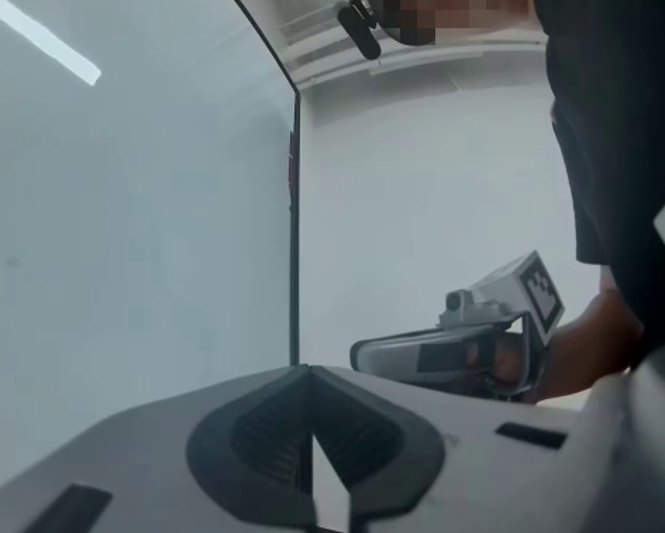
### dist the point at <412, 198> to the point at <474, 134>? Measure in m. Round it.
0.64

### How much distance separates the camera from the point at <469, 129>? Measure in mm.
1108

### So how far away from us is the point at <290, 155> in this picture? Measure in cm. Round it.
34

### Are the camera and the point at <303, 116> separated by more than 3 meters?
no

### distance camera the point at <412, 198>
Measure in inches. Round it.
44

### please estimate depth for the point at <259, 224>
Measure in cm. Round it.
24

